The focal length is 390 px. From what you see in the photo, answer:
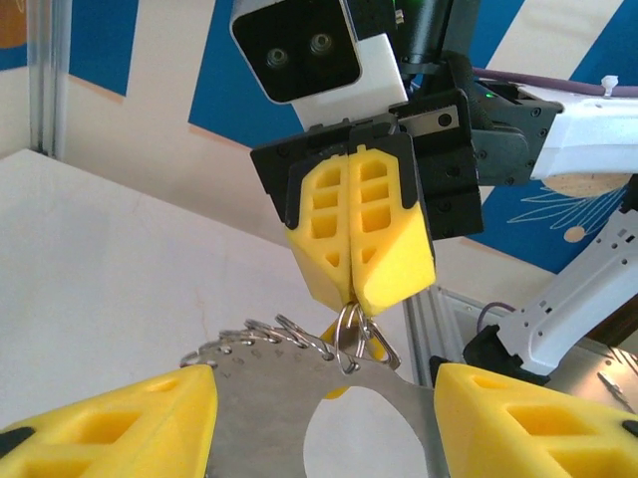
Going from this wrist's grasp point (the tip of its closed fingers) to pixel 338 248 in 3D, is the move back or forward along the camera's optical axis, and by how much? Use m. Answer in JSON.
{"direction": "forward", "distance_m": 0.042}

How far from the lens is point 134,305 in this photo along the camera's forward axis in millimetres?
487

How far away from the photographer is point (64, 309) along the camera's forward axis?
445mm

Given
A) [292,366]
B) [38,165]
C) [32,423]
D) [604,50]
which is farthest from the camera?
[38,165]

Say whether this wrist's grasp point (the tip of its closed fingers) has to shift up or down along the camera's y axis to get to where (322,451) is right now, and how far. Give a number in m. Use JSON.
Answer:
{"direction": "down", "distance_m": 0.198}

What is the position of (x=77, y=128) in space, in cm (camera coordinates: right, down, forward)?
(-43.6, -19.7, 69.9)

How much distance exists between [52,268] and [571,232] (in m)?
0.84

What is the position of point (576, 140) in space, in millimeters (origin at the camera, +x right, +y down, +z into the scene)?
(181, -69, 273)

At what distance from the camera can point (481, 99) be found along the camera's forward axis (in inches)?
10.07

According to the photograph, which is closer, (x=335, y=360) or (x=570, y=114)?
(x=335, y=360)

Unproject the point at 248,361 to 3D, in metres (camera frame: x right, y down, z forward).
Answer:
(-0.019, 0.034, 0.107)

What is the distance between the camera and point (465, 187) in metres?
0.18

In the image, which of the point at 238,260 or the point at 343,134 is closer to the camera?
the point at 343,134

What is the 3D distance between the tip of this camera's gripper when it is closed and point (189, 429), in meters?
0.03

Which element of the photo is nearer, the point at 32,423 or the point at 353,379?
the point at 32,423

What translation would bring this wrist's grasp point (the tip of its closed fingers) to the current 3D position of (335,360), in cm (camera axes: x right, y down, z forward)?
(0.3, 0.1, 2.0)

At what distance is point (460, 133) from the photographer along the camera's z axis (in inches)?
6.97

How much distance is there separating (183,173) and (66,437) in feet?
2.33

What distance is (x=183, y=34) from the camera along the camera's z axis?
0.61 m

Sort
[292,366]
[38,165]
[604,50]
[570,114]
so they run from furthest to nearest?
[38,165] > [604,50] > [570,114] > [292,366]

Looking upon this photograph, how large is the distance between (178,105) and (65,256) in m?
0.31

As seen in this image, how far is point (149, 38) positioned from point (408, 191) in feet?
2.10

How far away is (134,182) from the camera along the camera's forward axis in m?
0.74

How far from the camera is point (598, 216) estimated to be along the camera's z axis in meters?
0.70

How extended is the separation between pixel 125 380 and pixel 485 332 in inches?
16.49

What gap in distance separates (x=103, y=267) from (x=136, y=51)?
0.36 m

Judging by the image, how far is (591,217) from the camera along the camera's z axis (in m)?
0.70
